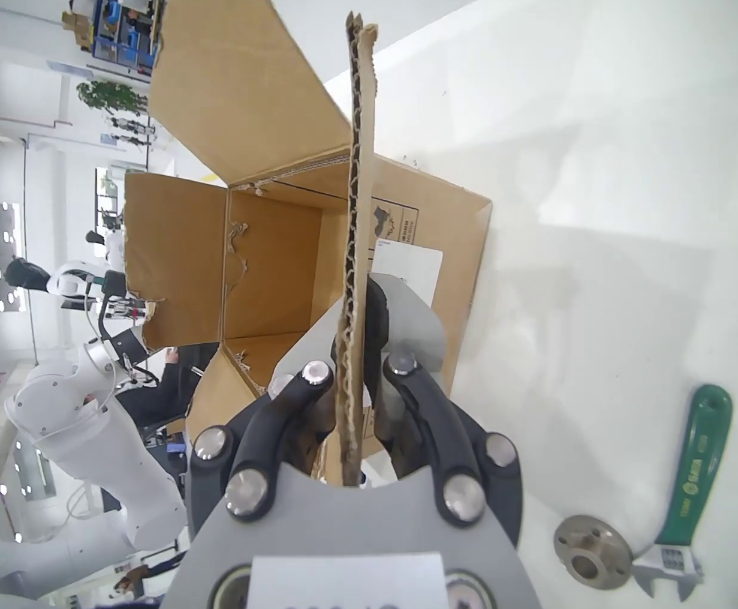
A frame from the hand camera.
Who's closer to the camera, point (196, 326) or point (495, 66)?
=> Point (495, 66)
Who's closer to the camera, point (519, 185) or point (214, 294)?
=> Point (519, 185)
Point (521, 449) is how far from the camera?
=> 256 mm
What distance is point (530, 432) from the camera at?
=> 249 mm
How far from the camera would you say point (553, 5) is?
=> 206 mm
